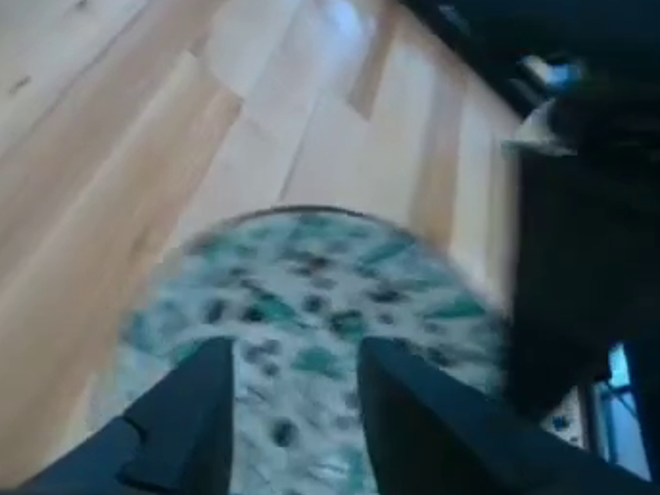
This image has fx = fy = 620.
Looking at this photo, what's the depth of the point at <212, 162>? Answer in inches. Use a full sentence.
From the look of it, the point at <212, 162> is 13.0 inches from the camera.

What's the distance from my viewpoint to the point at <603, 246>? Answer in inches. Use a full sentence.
In this image, the depth of the point at <603, 246> is roughly 6.5 inches.

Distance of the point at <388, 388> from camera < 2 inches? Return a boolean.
false

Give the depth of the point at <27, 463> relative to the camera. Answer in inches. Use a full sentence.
Relative to the camera, the point at <27, 463> sits at a depth of 7.8 inches.

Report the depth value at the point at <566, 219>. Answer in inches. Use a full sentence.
Along the camera's viewing axis, the point at <566, 219> is 6.6 inches out.

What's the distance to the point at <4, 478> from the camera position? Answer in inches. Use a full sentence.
From the lens, the point at <4, 478> is about 7.5 inches away.

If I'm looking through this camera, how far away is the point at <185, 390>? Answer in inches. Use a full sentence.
In camera coordinates, the point at <185, 390> has a depth of 3.2 inches.

